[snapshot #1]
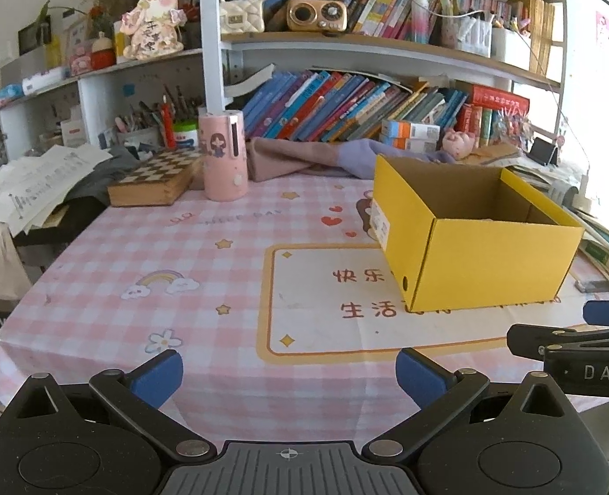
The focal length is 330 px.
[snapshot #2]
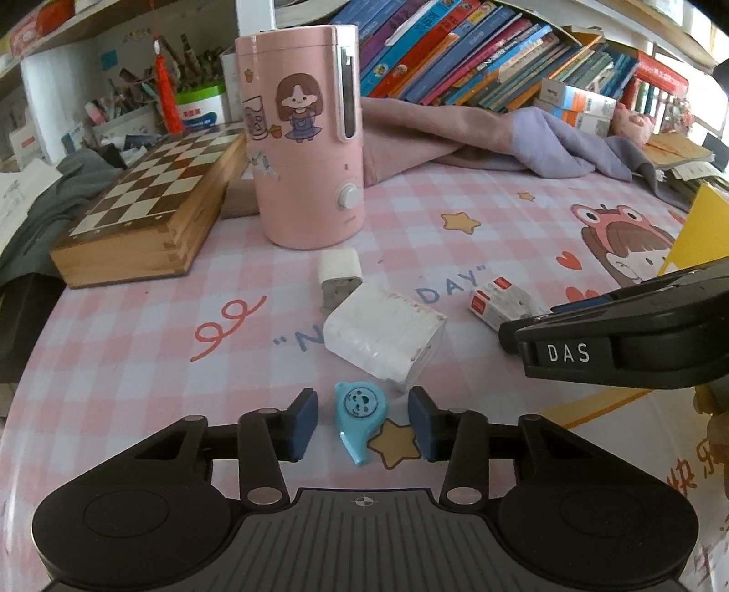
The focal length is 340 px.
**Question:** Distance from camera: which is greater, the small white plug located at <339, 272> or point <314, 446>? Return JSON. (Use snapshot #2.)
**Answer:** {"result": "small white plug located at <339, 272>"}

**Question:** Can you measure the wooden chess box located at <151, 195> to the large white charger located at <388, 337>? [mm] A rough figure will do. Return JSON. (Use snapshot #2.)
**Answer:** {"result_mm": 241}

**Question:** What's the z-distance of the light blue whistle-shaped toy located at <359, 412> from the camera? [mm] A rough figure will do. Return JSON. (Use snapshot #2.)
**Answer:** {"result_mm": 154}

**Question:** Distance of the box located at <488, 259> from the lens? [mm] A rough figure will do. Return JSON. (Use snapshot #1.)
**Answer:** {"result_mm": 321}

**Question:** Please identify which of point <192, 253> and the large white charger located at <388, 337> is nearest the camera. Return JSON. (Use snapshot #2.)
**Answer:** {"result": "large white charger located at <388, 337>"}

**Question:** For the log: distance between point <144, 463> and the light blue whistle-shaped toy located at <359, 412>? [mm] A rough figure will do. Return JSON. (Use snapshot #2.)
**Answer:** {"result_mm": 105}

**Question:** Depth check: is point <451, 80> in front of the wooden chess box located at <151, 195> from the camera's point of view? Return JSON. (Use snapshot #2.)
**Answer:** {"result": false}

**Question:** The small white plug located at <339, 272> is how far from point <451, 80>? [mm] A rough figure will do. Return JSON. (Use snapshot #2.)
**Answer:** {"result_mm": 416}

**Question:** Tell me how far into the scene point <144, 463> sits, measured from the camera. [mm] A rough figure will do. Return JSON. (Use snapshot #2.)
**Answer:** {"result_mm": 62}

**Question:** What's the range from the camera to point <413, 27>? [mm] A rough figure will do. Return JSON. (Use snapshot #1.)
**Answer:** {"result_mm": 658}

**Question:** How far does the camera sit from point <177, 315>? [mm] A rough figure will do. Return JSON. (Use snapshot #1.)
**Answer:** {"result_mm": 348}

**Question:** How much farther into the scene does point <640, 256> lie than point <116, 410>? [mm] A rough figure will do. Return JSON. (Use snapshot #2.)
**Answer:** {"result_mm": 102}

